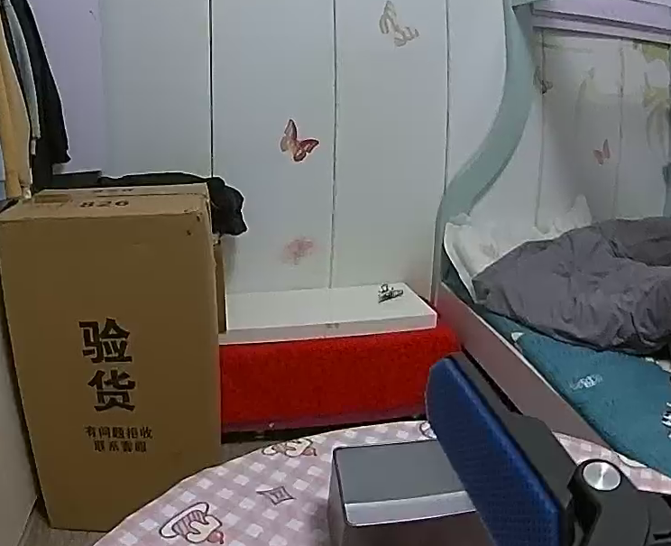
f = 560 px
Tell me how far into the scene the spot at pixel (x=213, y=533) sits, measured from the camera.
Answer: ~0.42 m
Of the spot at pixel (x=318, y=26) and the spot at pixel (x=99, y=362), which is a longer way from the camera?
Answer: the spot at pixel (x=318, y=26)
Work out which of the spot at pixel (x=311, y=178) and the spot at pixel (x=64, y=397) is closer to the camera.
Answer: the spot at pixel (x=64, y=397)
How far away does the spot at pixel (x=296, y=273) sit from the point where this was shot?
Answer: ~1.85 m
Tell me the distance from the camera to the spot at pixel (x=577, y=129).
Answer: ~1.91 m
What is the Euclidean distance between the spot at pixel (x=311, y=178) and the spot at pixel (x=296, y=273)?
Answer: ~0.32 m
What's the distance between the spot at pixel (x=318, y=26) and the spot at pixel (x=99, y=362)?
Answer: ~1.19 m
